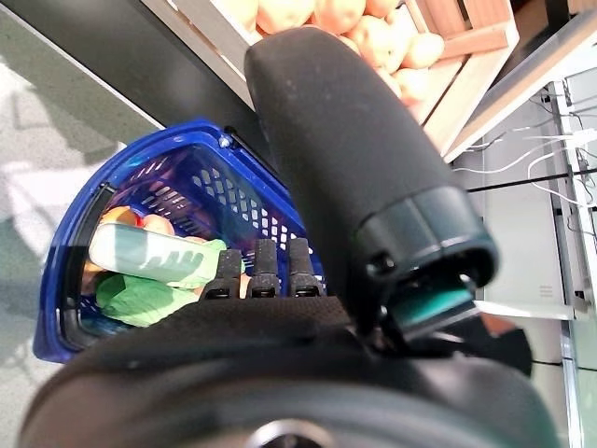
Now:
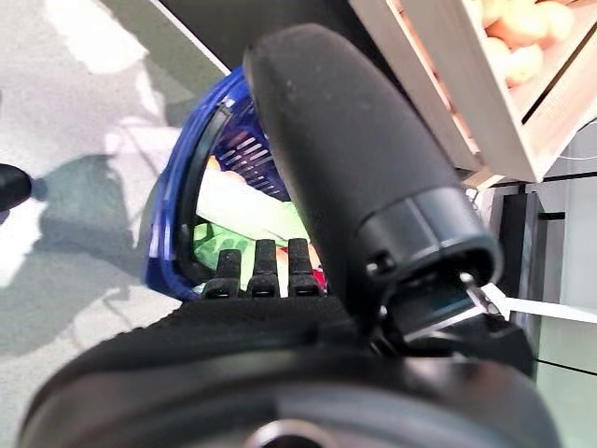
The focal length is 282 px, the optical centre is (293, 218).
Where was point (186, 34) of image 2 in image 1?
[103, 84]
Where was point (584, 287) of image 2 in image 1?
[502, 285]
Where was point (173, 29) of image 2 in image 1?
[89, 81]
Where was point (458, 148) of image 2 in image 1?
hidden
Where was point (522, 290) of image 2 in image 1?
hidden
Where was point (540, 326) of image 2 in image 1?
hidden
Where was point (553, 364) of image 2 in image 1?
hidden
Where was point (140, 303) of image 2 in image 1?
hidden
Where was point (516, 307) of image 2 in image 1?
hidden
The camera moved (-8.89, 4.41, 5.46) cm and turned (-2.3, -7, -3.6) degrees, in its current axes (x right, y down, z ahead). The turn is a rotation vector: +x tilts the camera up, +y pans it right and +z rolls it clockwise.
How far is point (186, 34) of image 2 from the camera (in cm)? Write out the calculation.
Same point in image 1: (103, 84)
Lens distortion: small
Corrected for the turn = (103, 84) rotated by (2.3, 7, 3.6) degrees = (155, 70)
Disparity in y = 70 − 34 = 36 px
Pixels from centre = 70 − 218 = -148 px
Depth = (focal length × move down − pixels from centre × move ahead) ÷ disparity = (282 × 4.41 − (-148) × 5.46) ÷ 36 = (1243.62 − (-808.08)) ÷ 36 = 2051.7 ÷ 36 = 57.0 cm
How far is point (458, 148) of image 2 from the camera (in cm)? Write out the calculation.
Same point in image 1: hidden, so can't triangulate
Estimated depth ≈ 40.7 cm
